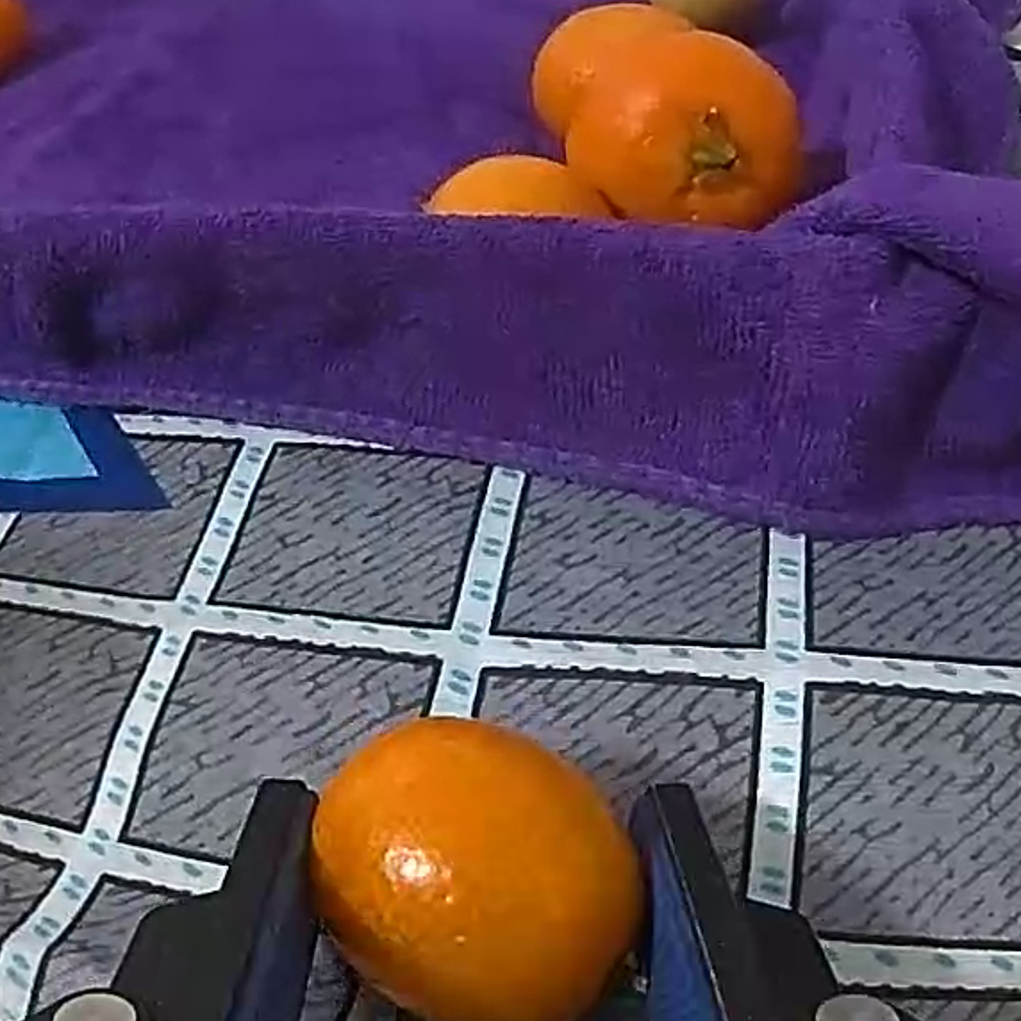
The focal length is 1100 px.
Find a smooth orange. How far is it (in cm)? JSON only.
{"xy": [477, 879], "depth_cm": 9.9}
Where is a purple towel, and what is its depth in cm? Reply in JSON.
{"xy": [181, 209], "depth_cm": 16.4}
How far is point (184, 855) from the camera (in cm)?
13.2
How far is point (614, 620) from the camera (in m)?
0.148
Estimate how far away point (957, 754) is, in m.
0.125
